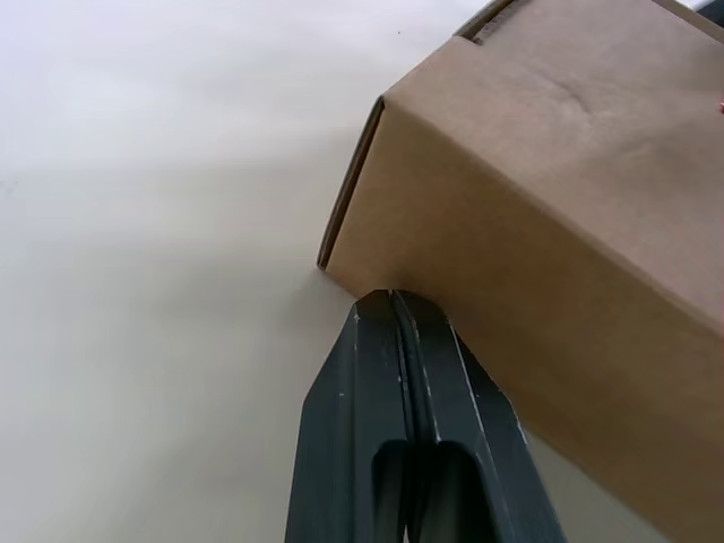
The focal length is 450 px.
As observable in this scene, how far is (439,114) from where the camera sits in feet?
0.23

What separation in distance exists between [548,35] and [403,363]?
0.260 ft

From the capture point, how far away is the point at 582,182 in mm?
72

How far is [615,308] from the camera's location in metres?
0.07

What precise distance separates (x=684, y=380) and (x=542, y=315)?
0.076 feet

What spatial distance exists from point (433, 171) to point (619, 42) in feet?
0.22

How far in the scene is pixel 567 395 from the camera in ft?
0.28

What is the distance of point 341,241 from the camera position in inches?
3.80

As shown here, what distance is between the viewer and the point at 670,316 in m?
0.07

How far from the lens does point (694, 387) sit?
6.8 cm

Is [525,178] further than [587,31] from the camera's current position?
No

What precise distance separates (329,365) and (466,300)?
31mm

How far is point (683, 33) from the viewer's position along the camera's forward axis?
0.11 metres

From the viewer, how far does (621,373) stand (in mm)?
75

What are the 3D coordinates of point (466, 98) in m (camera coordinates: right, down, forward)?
(0.018, -0.029, 0.075)

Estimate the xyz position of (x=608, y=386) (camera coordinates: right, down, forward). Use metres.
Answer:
(0.043, 0.020, 0.078)

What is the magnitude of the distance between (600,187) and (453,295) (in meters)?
0.03

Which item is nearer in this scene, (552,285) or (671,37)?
(552,285)

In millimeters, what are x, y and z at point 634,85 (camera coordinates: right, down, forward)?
(58, -40, 94)

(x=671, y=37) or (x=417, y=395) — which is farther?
(x=671, y=37)
